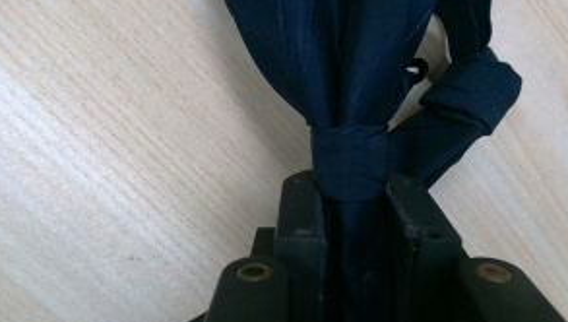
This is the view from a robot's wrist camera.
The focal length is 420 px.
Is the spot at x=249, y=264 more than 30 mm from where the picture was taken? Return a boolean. true
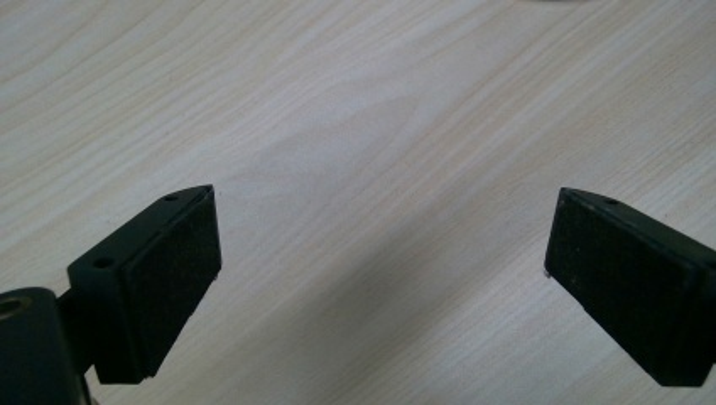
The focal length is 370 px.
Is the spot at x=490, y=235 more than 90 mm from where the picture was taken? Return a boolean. true
